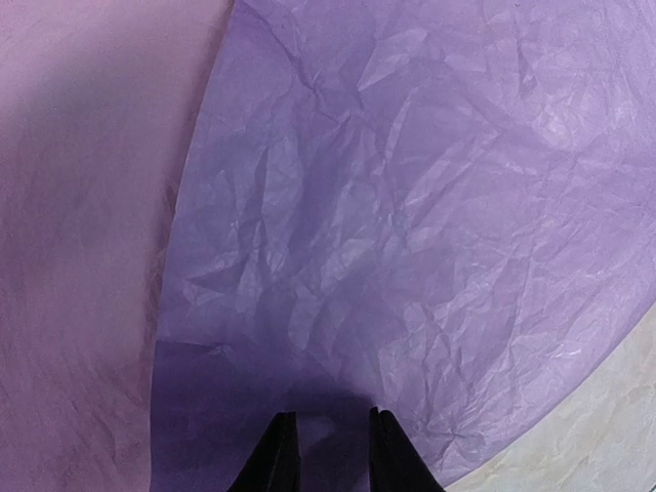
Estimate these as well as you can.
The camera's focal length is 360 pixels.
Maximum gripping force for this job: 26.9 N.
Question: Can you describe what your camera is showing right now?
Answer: A crinkled purple sheet with a curved edge lies beside a pinkish sheet on a pale, stone-like surface, with two dark gripper fingers at the bottom of the view.

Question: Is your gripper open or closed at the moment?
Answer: It is open, with a gap between the fingers.

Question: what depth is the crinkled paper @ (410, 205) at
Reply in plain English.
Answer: I'd say 9.8 centimetres.

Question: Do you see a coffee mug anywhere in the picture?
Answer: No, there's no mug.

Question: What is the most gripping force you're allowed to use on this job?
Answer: 26.9 N

